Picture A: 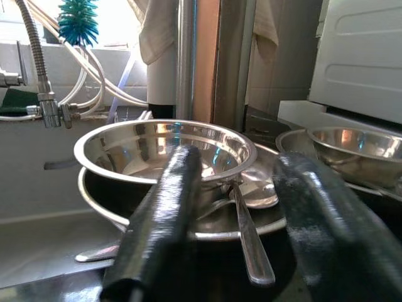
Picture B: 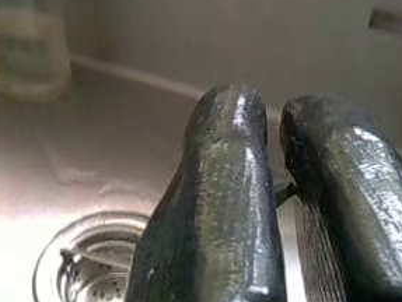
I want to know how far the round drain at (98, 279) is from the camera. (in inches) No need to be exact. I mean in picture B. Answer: Approximately 16 inches.
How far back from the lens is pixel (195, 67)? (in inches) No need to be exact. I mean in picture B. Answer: Approximately 21 inches.
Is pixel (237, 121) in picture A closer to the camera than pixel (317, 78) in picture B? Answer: Yes.
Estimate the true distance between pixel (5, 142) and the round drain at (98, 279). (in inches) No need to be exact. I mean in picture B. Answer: Approximately 7 inches.
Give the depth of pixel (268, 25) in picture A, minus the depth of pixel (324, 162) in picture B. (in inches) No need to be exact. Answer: 16 inches.
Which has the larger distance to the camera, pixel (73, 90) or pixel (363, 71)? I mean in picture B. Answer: Pixel (73, 90).
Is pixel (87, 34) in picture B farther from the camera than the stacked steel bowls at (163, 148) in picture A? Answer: Yes.
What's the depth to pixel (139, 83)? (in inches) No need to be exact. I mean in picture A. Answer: Approximately 22 inches.
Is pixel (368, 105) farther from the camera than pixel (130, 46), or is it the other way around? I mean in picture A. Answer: Pixel (130, 46).
